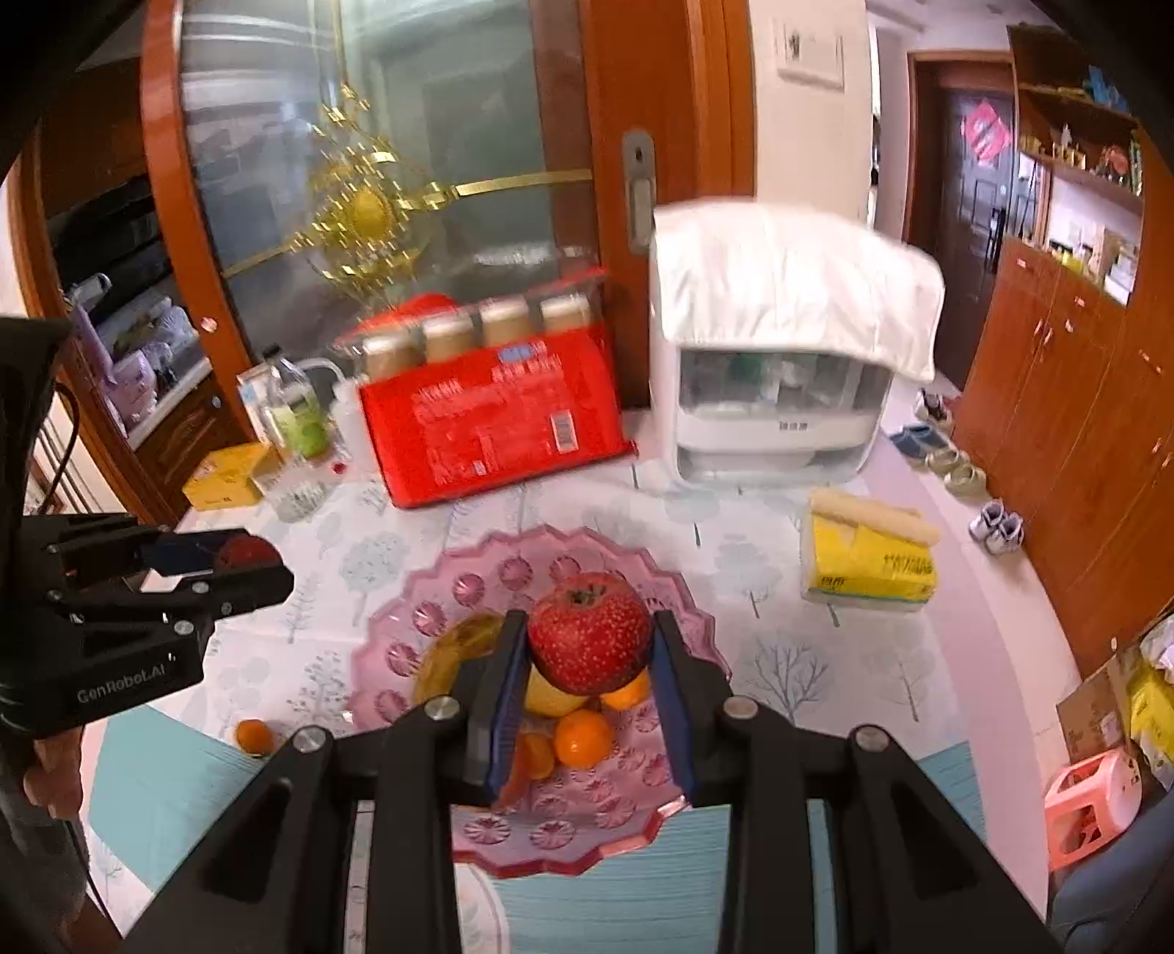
Along the viewing direction, how far away is the small bright red fruit located at <593, 627>?
4.0in
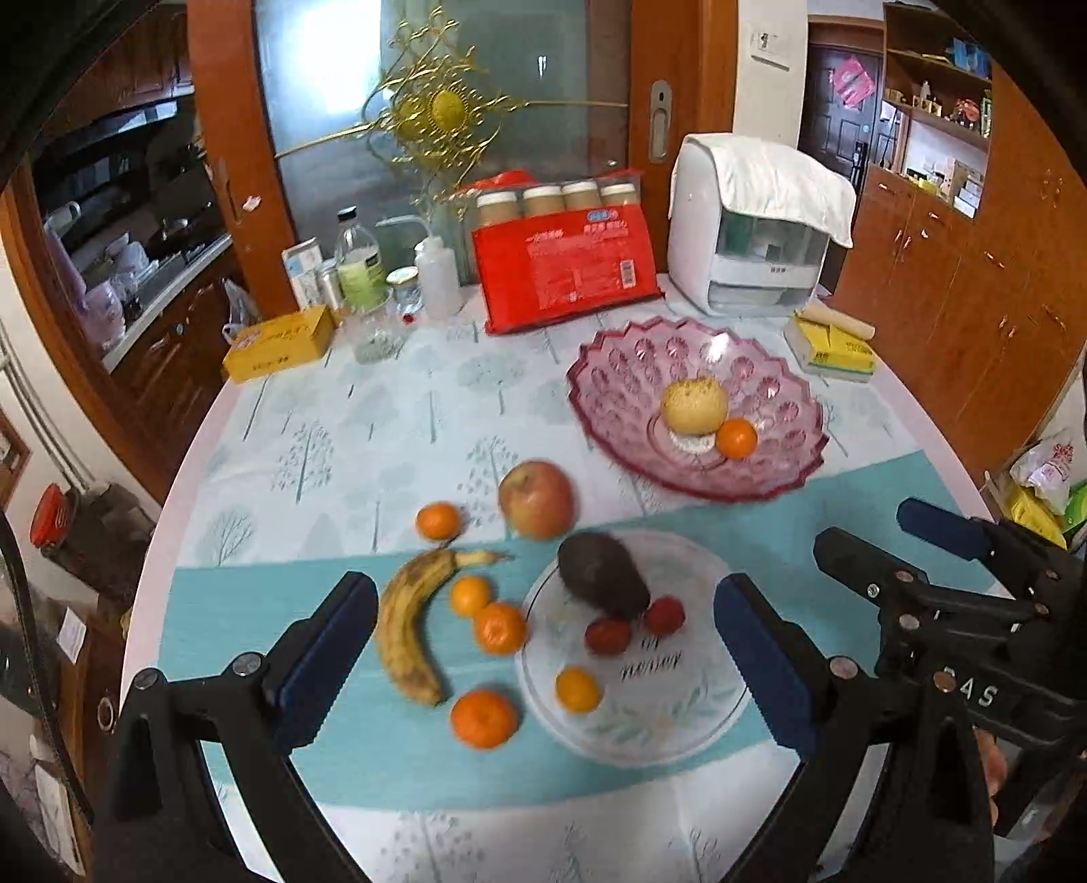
Along the viewing direction, how far away is the small orange located at <481, 718>?
9.3in
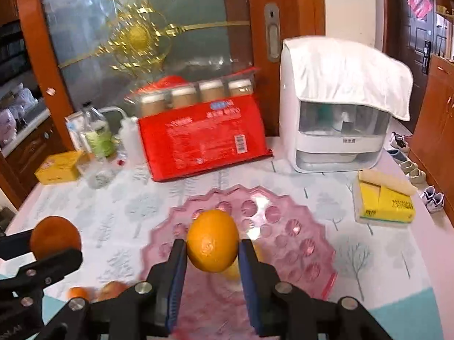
Along the viewing direction, how far away is the small orange located at <212, 236>?
4.5in
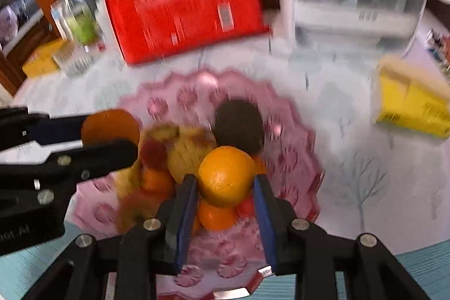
Along the viewing direction, how far away is the orange located at <227, 171>?
4.4in
